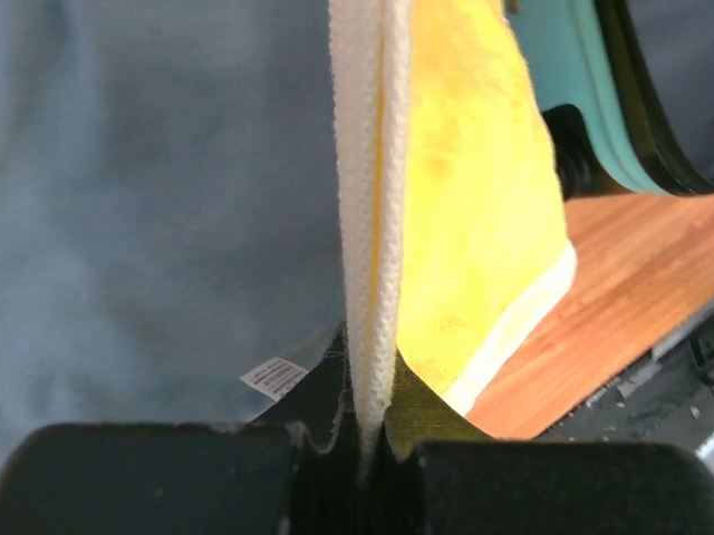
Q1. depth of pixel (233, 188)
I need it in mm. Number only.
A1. 185

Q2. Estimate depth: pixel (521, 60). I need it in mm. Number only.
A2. 233

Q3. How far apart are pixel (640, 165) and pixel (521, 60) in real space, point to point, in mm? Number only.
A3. 101

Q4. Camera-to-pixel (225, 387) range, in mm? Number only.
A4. 181

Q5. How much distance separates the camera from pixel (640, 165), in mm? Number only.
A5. 272

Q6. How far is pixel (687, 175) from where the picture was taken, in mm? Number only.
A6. 262

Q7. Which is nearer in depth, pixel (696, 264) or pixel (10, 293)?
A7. pixel (10, 293)

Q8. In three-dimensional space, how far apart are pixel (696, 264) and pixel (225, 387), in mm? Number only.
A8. 464

